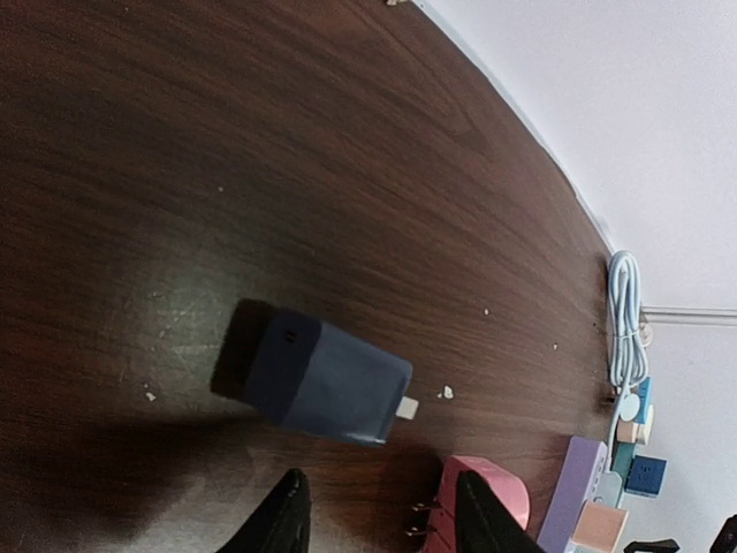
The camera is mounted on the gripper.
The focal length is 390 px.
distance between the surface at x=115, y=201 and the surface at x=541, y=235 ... 24.4 centimetres
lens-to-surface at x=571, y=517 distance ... 27.6 centimetres
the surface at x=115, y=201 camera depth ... 7.9 centimetres
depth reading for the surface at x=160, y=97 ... 8.5 centimetres
